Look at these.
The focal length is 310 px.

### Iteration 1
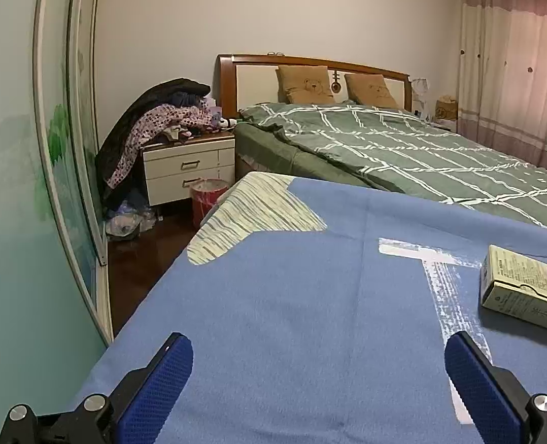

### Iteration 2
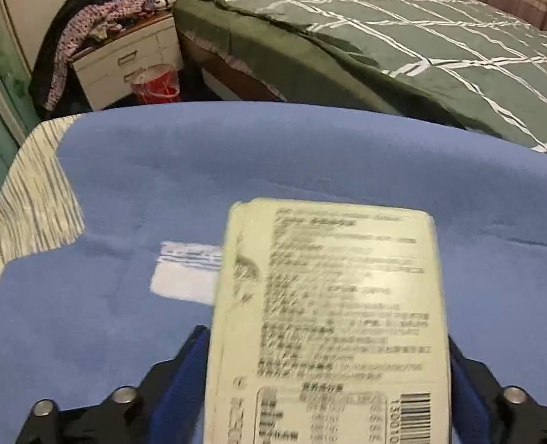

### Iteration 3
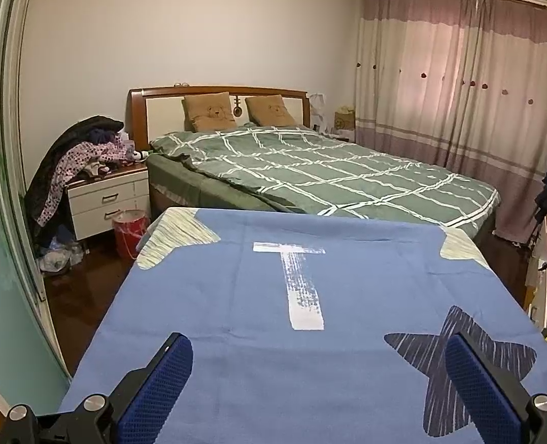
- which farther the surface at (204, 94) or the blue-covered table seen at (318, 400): the surface at (204, 94)
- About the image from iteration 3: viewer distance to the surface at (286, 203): 1.282 metres
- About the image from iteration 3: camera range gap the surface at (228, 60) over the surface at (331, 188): 1.048 metres
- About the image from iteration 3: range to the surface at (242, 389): 0.267 metres
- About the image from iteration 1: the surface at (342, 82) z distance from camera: 2.454 metres
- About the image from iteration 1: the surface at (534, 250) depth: 0.293 metres
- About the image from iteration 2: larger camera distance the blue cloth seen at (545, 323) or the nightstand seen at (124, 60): the nightstand
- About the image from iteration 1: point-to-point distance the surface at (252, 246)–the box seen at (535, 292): 0.272 metres
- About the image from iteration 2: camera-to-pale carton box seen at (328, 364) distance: 0.085 metres
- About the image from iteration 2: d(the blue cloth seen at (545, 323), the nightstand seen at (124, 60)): 1.851 metres
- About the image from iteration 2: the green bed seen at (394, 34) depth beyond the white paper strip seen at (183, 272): 0.624 metres
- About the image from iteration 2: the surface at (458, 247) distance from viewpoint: 0.133 metres
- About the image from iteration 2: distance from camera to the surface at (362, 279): 0.099 metres
